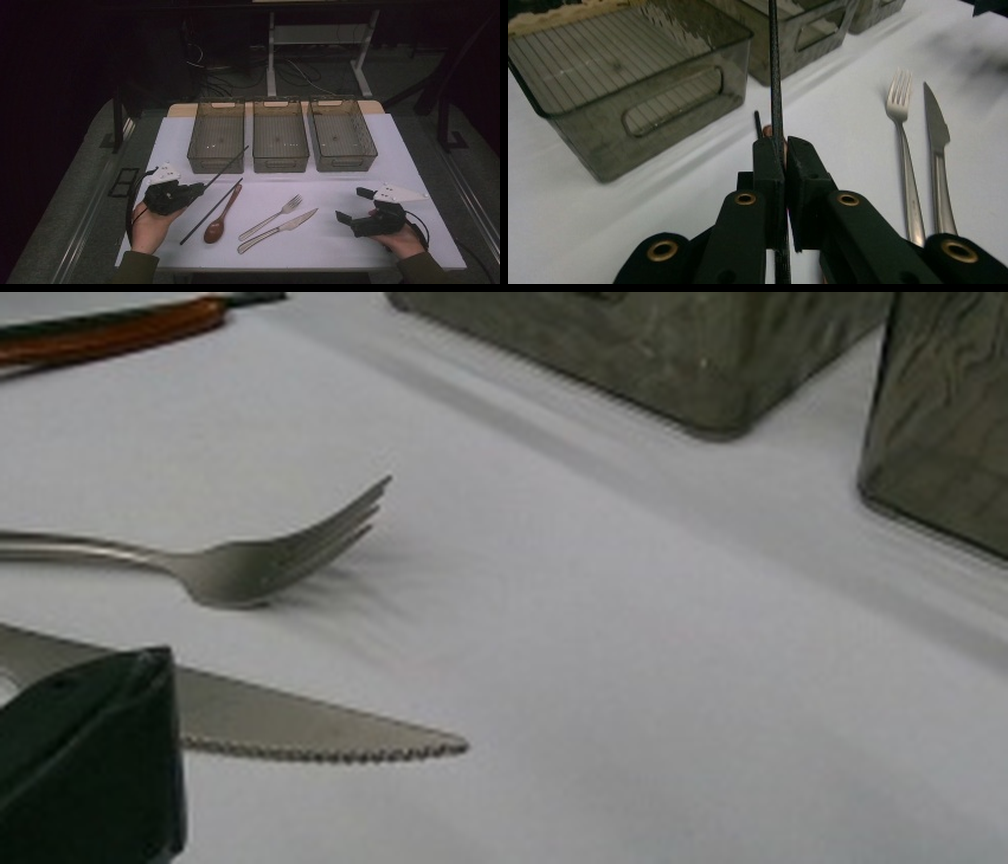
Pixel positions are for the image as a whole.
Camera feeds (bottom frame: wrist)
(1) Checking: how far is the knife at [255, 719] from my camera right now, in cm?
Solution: 19
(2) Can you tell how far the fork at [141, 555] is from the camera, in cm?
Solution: 23
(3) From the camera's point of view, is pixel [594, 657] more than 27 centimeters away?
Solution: no
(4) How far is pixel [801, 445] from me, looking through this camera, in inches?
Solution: 9
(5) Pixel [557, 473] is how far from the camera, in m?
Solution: 0.24
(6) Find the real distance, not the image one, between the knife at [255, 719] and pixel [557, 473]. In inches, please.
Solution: 4
